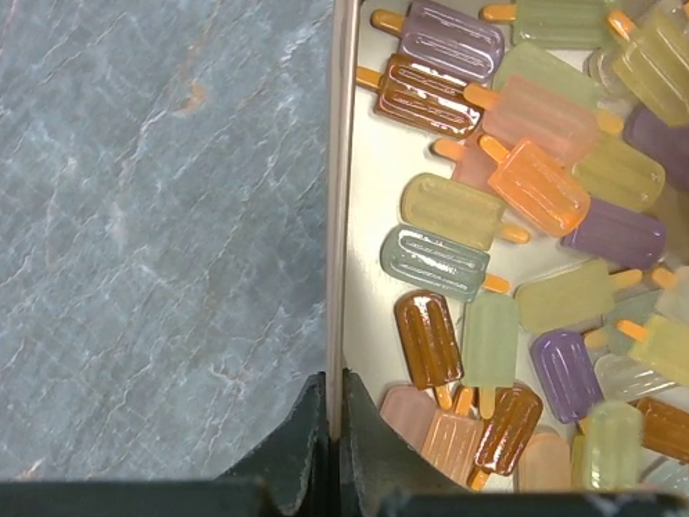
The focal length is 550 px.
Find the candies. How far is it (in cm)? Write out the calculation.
Location: (544, 191)
Edges: (514, 207), (554, 161)
Size in pixels = sqrt((554 - 514)**2 + (207 - 161)**2) = 61 px
Physical size ~ 1.5 cm
Distance from the camera = focal length * physical size / size in pixels = 550 * 1.5 / 61 = 13.5 cm
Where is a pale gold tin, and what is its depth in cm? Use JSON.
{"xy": [370, 261], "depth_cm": 15.2}
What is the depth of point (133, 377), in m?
0.286
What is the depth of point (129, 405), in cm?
28.8
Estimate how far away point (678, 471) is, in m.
0.166
